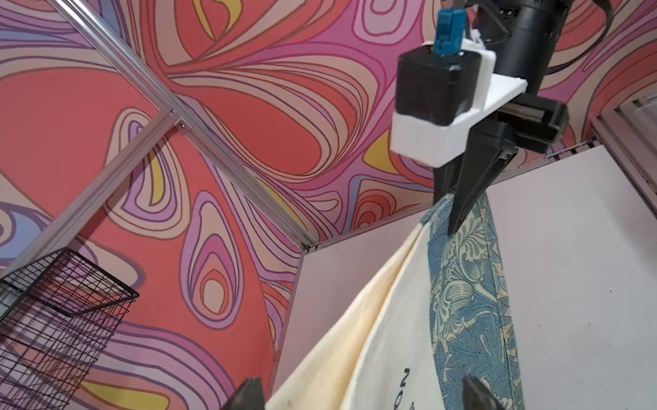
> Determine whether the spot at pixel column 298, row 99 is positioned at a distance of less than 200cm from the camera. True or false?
true
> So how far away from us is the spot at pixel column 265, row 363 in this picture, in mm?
719mm
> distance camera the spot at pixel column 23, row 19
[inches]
22.7in
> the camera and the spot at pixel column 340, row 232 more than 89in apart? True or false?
false
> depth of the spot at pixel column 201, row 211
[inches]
28.7in
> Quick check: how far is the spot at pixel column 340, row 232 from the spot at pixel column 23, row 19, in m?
0.721m
